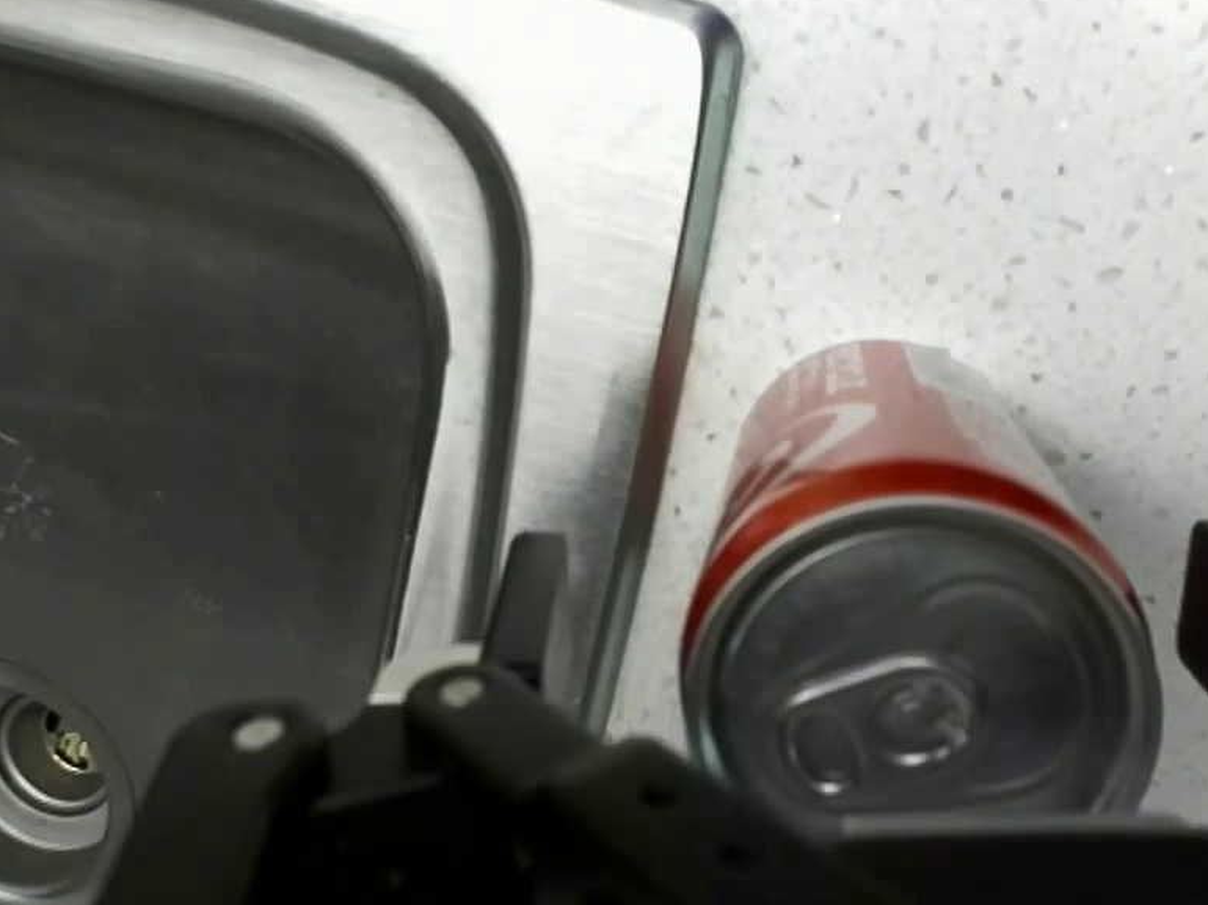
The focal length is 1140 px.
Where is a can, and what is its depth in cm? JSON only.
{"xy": [918, 678], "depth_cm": 13.5}
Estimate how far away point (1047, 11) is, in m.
0.207
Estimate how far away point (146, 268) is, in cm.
37.5
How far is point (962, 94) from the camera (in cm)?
21.2
